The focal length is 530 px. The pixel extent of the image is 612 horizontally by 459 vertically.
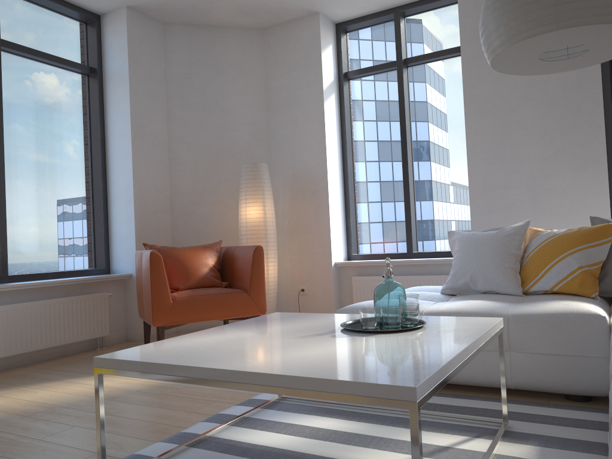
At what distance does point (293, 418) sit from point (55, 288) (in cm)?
265

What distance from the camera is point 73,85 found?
477cm

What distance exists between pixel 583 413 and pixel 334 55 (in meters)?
4.09

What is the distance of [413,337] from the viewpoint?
5.90 ft

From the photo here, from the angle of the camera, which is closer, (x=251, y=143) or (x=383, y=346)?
(x=383, y=346)

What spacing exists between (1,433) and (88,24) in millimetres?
3854

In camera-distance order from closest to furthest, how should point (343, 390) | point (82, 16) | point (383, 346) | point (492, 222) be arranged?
1. point (343, 390)
2. point (383, 346)
3. point (492, 222)
4. point (82, 16)

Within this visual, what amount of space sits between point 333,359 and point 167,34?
4512 mm

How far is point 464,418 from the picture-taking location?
2.19m

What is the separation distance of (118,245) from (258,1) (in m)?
2.55

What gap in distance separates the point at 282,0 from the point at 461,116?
6.34ft

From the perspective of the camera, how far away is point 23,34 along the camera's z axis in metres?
4.38

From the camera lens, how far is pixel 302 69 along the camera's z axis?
5.17 m

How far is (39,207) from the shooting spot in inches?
174

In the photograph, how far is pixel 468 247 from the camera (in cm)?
327

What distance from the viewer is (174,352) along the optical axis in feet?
5.72

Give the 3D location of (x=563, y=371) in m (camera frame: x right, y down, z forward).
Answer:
(1.14, 0.63, 2.35)

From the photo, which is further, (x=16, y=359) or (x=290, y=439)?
(x=16, y=359)

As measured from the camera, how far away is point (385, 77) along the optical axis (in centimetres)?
523

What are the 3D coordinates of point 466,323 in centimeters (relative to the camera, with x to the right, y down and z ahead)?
(61, 36, 203)

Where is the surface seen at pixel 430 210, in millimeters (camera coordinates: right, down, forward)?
(1177, -178, 5005)

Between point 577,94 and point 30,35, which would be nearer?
point 577,94

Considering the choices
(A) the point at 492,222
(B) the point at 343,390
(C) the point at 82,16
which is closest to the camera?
(B) the point at 343,390
